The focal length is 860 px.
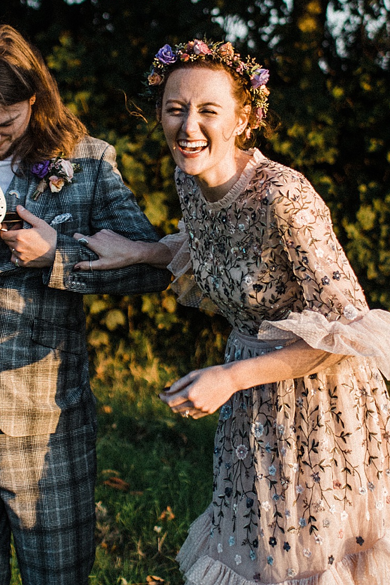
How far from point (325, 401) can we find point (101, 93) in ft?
13.5

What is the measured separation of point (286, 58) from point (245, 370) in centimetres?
403

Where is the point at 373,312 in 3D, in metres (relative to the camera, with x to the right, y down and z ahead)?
(0.42, 0.05, 2.09)

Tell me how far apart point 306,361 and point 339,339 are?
12 cm

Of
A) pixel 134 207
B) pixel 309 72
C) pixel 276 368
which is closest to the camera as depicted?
pixel 276 368

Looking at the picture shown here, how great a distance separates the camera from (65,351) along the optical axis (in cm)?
243

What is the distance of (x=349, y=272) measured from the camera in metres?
2.16

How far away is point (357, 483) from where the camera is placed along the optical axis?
2210 mm

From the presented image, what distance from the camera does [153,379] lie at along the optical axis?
5.65 metres

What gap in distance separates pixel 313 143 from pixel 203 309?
3.02 meters

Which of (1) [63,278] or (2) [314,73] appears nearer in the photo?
(1) [63,278]

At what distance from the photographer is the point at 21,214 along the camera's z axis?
7.35 feet

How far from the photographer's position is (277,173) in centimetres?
215

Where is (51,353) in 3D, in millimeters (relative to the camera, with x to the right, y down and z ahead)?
(-401, 169, 2384)

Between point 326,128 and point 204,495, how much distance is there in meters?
2.55

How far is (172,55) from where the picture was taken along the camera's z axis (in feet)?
7.11

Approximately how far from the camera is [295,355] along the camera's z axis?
204 cm

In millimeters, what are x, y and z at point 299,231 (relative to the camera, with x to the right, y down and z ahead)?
(243, -144, 2057)

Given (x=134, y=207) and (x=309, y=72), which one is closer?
(x=134, y=207)

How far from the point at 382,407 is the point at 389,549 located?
1.15 ft

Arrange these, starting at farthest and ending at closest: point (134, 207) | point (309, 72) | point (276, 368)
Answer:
point (309, 72) → point (134, 207) → point (276, 368)

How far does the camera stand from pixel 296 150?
5491 mm
